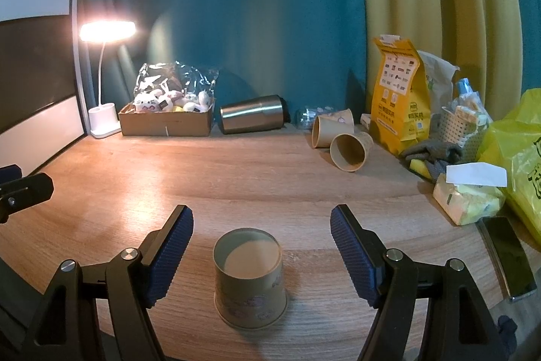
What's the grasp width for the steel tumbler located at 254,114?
8.1 cm.
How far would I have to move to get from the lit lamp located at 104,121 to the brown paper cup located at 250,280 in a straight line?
64.0 cm.
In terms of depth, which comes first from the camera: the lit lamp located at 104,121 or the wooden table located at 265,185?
The wooden table.
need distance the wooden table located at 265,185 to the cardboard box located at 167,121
31.6 cm.
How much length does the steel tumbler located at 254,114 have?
17.0 cm.
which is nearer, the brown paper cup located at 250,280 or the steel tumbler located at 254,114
The brown paper cup.
